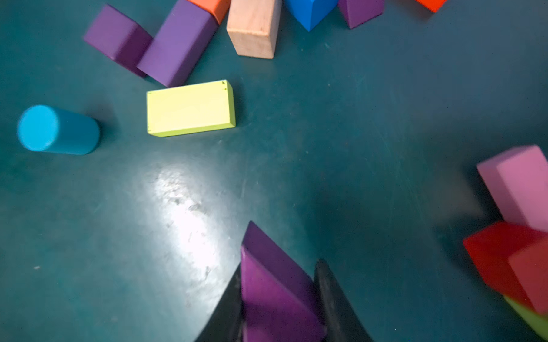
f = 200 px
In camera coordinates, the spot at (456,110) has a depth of 14.0 cm.
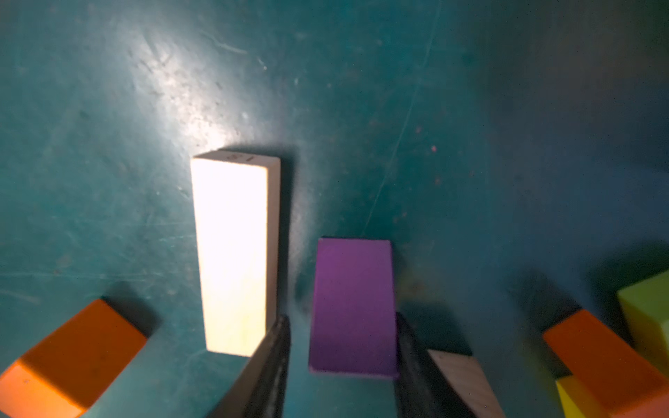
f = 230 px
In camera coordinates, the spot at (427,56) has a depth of 7.3 cm.
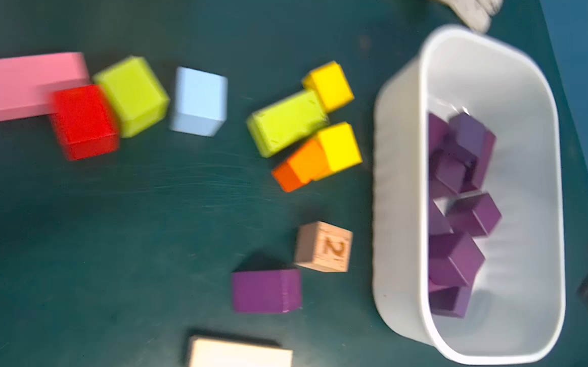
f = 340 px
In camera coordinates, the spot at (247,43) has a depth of 28.6 cm.
